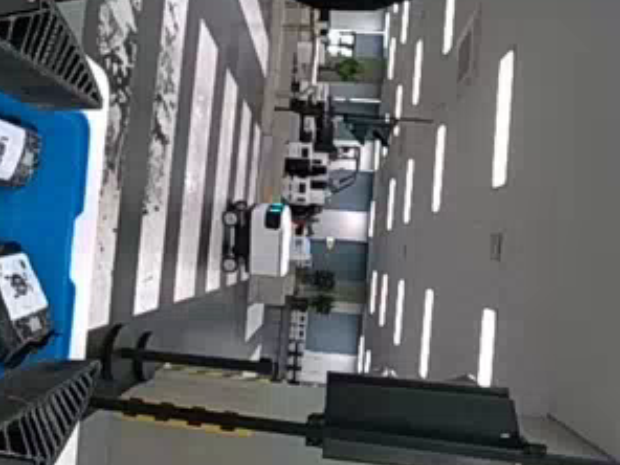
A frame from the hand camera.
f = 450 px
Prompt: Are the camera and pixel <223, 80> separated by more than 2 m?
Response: yes

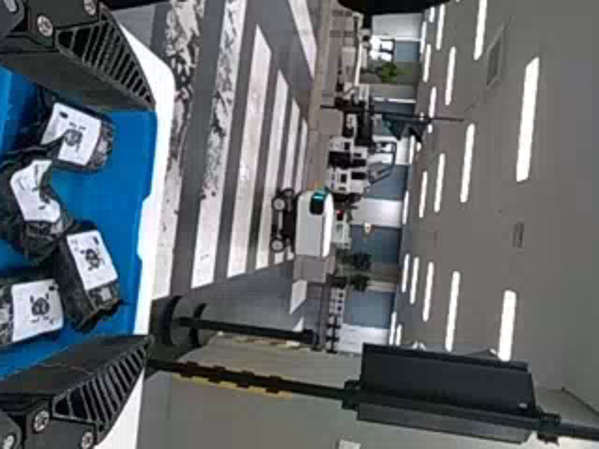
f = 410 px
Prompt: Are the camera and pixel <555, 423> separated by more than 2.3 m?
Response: no

